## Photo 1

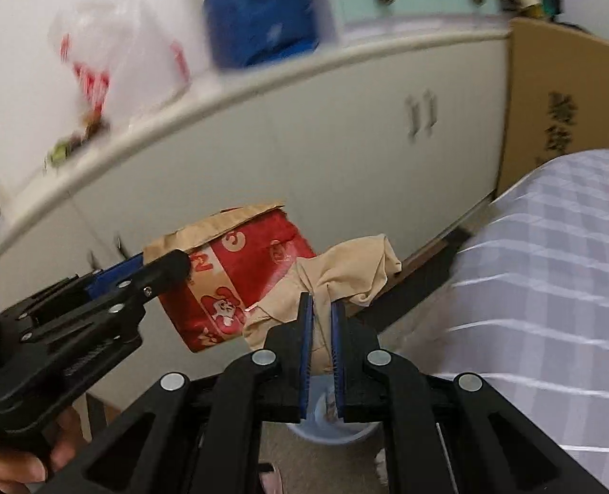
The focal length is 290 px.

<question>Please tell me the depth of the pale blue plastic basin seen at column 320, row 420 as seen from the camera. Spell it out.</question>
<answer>seventy-one centimetres</answer>
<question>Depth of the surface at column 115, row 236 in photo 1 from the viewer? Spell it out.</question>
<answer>forty-five centimetres</answer>
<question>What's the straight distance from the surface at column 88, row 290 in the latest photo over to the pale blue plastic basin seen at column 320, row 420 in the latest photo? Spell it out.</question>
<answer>seventy-five centimetres</answer>
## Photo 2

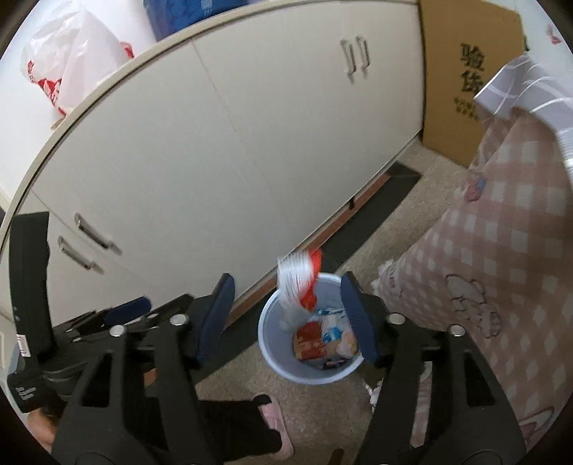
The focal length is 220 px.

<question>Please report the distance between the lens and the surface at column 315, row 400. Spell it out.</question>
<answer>fifty centimetres</answer>
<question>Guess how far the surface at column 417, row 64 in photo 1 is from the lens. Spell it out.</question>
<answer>fifty-five centimetres</answer>
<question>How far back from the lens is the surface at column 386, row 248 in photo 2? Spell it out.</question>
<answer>seventy-three centimetres</answer>
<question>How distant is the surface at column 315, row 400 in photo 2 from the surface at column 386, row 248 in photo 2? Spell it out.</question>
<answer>fifty-seven centimetres</answer>
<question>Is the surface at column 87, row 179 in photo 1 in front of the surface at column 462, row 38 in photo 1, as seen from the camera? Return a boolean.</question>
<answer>true</answer>
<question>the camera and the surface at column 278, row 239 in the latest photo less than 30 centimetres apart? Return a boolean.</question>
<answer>false</answer>
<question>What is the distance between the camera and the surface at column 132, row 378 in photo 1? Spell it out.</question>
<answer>sixty-seven centimetres</answer>
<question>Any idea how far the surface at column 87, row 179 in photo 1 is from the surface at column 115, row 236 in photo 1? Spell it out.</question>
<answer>twelve centimetres</answer>
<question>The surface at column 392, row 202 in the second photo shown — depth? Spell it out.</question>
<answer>eighty-four centimetres</answer>
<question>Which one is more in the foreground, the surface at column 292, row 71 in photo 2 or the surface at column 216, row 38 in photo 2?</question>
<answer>the surface at column 216, row 38 in photo 2</answer>
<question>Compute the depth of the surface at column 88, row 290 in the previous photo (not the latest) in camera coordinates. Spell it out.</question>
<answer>fourteen centimetres</answer>
